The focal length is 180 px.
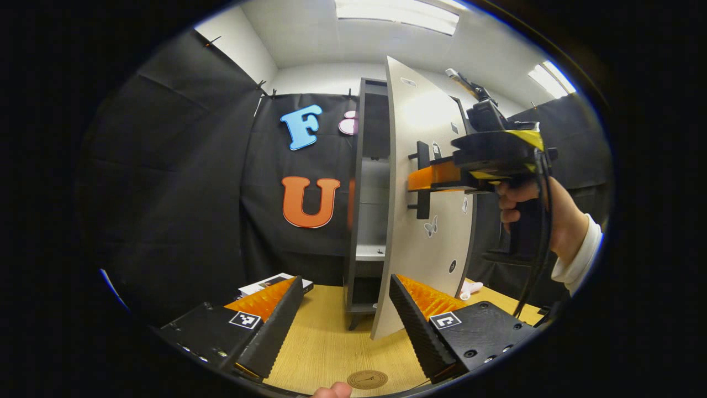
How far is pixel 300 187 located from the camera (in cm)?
87.5

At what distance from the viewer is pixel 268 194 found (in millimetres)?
856

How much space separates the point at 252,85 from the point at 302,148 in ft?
2.08

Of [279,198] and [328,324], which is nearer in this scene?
[328,324]

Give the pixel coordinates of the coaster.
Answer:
(367, 378)

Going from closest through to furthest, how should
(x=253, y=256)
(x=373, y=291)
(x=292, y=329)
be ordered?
(x=292, y=329) < (x=373, y=291) < (x=253, y=256)

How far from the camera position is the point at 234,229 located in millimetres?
748

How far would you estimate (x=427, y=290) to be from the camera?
0.367 feet

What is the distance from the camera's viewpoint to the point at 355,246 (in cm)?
41.7

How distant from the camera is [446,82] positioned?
1050mm

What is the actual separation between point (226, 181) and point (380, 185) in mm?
736

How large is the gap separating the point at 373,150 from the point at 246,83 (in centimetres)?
92.4

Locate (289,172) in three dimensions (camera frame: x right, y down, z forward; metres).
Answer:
(-0.333, -0.171, 0.891)

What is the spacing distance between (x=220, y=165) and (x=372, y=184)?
729 mm

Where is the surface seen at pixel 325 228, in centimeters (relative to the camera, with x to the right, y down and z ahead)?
(-13.0, 15.8, 85.5)

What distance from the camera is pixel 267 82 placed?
36.52 inches

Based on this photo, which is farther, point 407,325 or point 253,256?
point 253,256

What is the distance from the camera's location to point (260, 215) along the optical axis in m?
0.84
